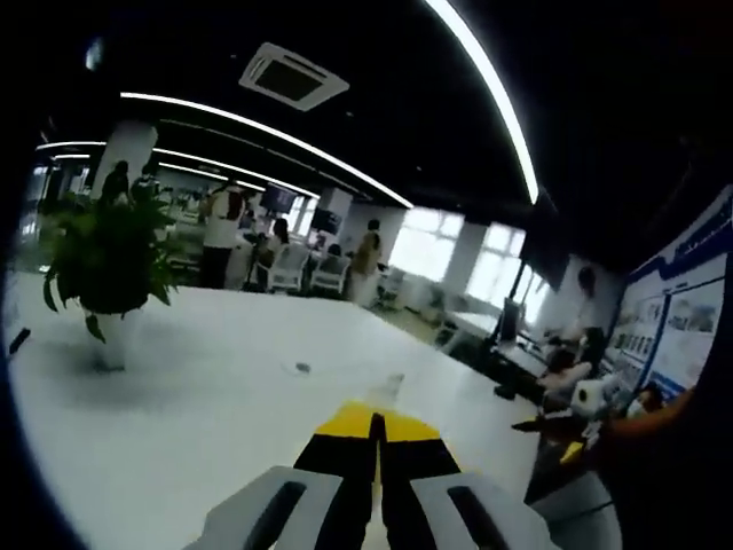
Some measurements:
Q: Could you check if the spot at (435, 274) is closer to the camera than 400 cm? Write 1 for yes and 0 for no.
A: 0
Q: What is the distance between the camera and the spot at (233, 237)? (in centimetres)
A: 226
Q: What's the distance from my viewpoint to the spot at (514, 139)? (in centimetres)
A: 155
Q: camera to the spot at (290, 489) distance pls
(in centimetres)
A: 5
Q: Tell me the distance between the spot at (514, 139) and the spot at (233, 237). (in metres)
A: 2.99
